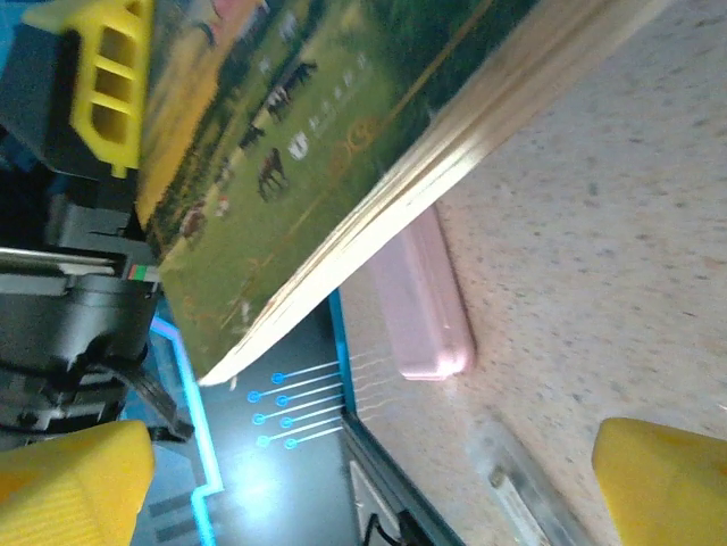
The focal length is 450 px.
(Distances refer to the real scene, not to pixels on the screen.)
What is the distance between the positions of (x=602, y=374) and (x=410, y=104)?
0.187m

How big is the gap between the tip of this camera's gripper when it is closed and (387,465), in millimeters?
502

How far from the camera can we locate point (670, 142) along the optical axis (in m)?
0.158

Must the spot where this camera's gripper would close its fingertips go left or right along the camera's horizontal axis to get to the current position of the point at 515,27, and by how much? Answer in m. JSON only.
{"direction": "right", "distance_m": 0.019}

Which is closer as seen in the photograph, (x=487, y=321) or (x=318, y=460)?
(x=487, y=321)

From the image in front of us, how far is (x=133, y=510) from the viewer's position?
0.290 feet

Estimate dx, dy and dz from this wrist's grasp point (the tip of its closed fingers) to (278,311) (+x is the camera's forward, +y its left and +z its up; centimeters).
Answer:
(0.4, 2.0, 2.7)

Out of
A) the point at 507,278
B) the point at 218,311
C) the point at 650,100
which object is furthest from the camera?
the point at 507,278

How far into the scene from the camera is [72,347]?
0.143 metres

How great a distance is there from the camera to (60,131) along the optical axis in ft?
0.375

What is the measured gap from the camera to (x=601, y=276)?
197 millimetres

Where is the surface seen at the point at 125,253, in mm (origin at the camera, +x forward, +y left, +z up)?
(136, 74, 8)

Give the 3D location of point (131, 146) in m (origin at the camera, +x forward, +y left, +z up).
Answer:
(0.128, 0.068, 0.038)

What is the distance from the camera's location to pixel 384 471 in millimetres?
562

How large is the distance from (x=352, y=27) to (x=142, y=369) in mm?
139

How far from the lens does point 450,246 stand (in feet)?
1.012

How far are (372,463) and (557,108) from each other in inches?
20.35

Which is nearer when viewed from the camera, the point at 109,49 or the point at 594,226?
the point at 109,49

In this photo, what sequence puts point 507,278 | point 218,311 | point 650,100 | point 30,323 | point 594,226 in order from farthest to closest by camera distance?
point 507,278
point 594,226
point 650,100
point 30,323
point 218,311

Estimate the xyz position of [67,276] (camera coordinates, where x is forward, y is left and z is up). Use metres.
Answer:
(0.130, 0.088, 0.000)

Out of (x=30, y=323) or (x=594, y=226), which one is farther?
(x=594, y=226)

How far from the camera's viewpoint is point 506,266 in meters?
0.257

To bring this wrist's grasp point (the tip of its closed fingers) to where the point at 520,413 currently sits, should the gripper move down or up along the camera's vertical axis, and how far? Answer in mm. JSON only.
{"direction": "down", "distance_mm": 49}

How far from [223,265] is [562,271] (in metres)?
0.173

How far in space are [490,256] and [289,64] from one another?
7.99 inches

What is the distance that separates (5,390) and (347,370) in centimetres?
55.7

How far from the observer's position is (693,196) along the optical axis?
0.506ft
